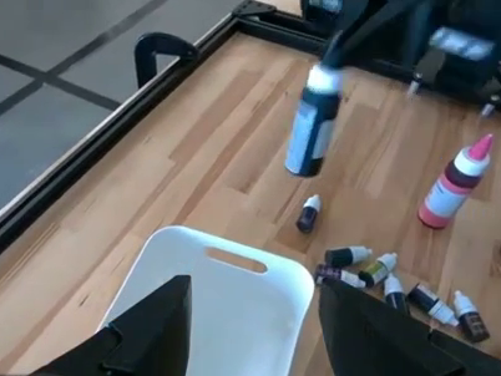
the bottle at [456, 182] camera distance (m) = 0.406
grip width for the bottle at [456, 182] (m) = 0.033
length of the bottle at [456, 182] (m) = 0.114
